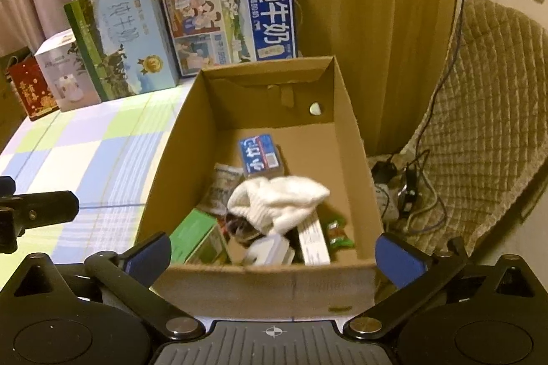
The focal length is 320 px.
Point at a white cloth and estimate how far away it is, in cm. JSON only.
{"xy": [275, 205], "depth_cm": 33.5}
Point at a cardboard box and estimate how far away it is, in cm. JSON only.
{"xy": [235, 16], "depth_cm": 61.5}
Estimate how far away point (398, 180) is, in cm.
79.6
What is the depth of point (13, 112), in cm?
117.6
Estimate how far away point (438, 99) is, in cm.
78.0
